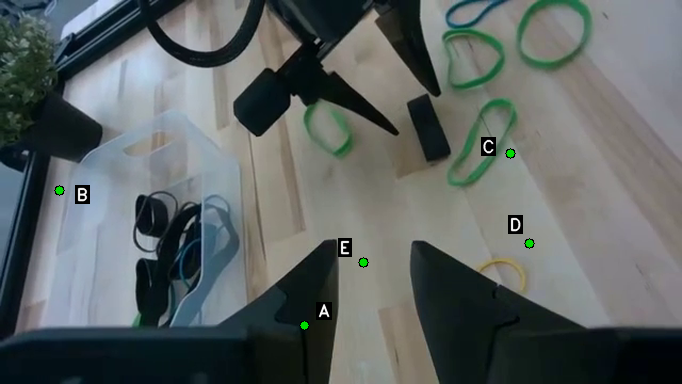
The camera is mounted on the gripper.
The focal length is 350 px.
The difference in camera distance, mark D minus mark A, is 6.5 inches.
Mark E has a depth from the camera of 10.5 inches.
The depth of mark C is 9.8 inches.
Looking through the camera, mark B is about 19.1 inches away.
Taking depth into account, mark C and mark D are 2.6 inches apart.
